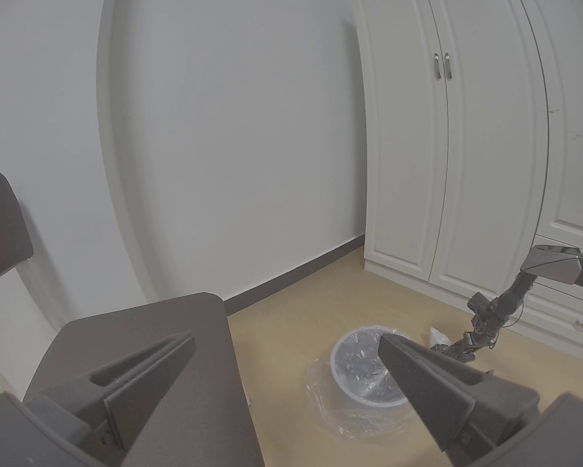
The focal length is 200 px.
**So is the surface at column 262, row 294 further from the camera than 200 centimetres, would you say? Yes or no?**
No.

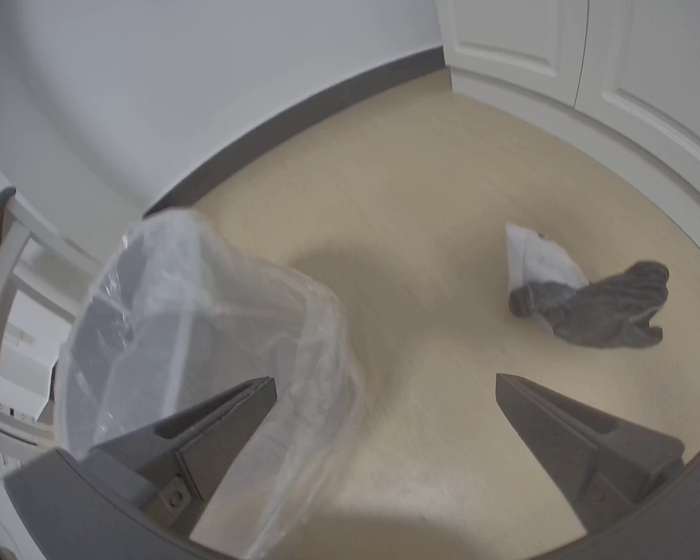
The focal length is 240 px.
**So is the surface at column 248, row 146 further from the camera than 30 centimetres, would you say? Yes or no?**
Yes.

